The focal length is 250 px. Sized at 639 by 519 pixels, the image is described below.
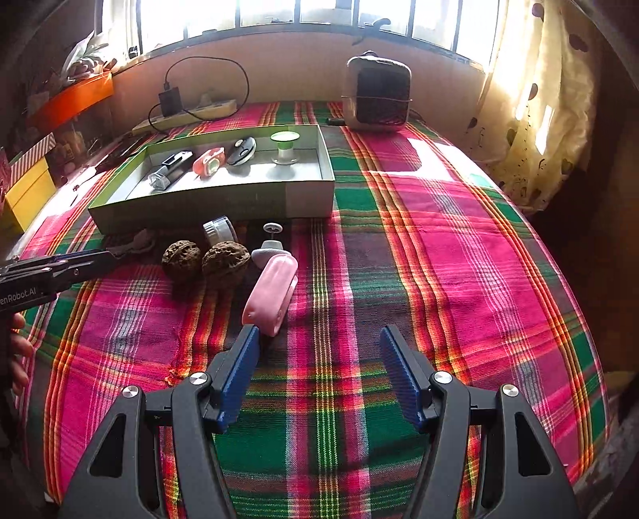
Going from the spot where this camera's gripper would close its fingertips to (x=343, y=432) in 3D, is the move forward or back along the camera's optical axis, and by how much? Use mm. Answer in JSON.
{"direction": "back", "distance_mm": 27}

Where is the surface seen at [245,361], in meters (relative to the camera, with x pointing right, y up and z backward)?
(-0.030, -0.039, -0.093)

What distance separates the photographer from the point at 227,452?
9.1 centimetres

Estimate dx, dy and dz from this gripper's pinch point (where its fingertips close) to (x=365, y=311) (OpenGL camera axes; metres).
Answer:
(0.028, 0.010, -0.019)

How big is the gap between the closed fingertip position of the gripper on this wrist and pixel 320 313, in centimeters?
2.0

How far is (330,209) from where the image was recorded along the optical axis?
0.20 m

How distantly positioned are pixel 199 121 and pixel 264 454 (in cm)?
56.7

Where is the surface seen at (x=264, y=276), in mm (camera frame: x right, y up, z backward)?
(-30, -5, -135)

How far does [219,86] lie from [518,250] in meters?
0.69

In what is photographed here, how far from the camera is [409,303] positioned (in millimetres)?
152

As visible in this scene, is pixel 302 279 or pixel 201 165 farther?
pixel 201 165

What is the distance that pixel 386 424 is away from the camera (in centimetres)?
10.4

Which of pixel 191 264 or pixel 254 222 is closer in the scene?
pixel 191 264

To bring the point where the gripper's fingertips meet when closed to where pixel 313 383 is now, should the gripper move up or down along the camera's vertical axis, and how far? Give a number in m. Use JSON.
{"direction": "down", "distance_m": 0.024}

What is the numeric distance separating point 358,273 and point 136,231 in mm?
208

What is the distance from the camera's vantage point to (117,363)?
0.11 m

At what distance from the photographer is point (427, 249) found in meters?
0.19

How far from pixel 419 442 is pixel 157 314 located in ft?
0.58

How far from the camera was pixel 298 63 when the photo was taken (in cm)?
43.8

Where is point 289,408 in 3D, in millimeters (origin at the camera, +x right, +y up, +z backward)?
(-14, -71, -110)

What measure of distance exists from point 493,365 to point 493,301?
2.17 inches

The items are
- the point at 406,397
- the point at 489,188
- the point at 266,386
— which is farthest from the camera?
the point at 489,188

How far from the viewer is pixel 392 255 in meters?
0.18

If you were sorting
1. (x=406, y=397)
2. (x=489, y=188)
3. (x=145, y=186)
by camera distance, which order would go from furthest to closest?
(x=489, y=188), (x=145, y=186), (x=406, y=397)

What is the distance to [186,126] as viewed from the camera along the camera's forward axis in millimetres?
401

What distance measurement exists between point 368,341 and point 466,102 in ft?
2.50

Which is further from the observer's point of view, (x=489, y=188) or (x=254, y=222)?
(x=489, y=188)
